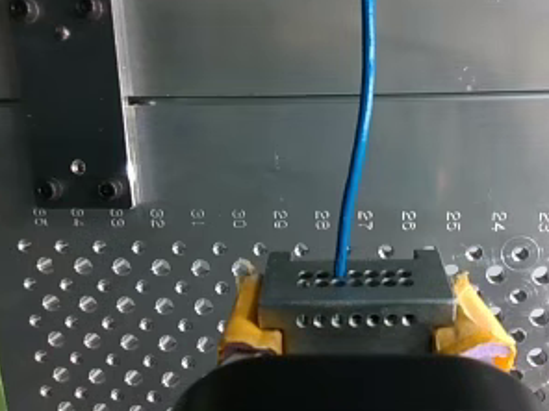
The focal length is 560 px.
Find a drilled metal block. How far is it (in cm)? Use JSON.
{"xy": [373, 311], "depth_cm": 11.8}
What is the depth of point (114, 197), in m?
0.259
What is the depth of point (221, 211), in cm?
26.4
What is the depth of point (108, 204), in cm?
26.4
